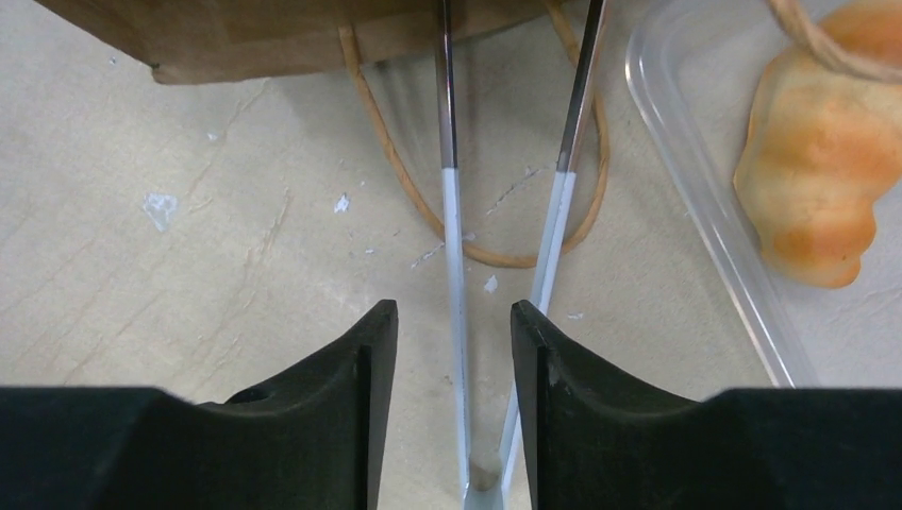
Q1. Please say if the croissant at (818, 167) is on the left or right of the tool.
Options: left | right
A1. right

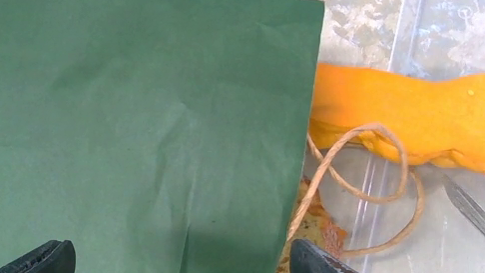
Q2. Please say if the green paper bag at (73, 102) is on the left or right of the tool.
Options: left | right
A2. left

